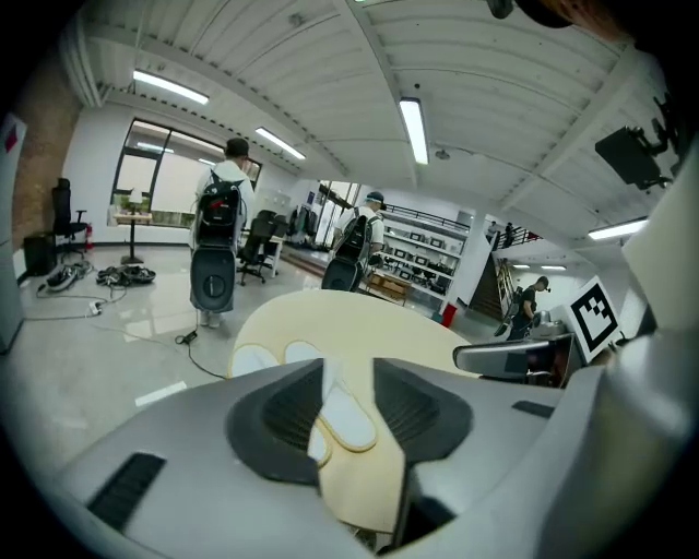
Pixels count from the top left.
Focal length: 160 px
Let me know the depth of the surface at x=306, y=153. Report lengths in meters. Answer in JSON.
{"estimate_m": 3.41}
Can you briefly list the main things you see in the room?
People with backpacks, office chairs, shelves, windows, ceiling lights, cables, a staircase
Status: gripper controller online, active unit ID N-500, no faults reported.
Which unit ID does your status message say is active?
The active unit ID is N-500.
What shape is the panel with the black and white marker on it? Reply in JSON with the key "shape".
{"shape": "square"}
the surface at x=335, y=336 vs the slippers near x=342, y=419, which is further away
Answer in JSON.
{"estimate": "surface at x=335, y=336"}
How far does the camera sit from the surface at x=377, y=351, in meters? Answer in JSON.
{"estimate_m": 0.48}
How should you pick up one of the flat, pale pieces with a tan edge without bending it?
Close your jaws gently on its edge and lift it slowly, keeping it level.
